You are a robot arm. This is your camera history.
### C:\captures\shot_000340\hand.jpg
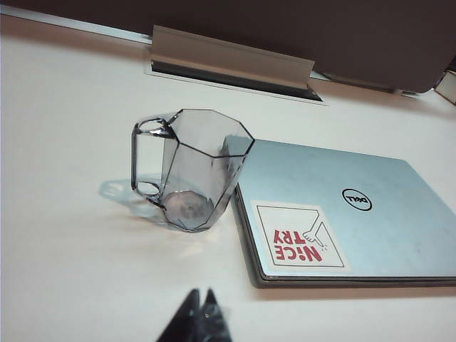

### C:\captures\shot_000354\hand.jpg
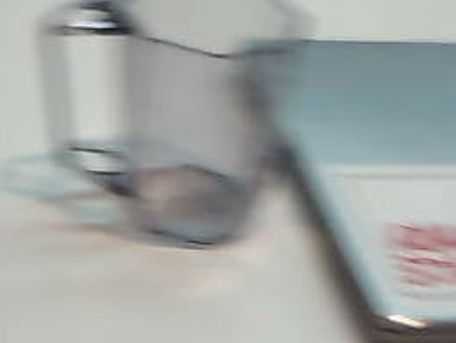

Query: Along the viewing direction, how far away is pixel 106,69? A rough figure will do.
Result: 47 centimeters
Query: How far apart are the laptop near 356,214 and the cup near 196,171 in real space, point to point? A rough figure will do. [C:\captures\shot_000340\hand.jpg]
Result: 22 centimeters
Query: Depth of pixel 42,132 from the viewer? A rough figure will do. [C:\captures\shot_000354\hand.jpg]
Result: 41 centimeters
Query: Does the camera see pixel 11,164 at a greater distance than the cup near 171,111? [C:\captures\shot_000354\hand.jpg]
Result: Yes
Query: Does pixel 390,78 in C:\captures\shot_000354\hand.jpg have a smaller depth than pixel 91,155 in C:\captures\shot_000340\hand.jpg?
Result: No
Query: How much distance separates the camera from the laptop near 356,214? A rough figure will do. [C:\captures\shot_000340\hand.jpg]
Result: 39 centimeters
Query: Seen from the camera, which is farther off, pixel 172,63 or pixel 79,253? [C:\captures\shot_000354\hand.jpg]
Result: Pixel 79,253
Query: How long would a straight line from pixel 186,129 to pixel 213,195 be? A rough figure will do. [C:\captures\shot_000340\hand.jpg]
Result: 7 centimeters
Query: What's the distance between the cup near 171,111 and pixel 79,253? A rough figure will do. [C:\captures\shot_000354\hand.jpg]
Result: 8 centimeters
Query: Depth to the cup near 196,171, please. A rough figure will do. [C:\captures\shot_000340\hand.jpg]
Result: 27 centimeters
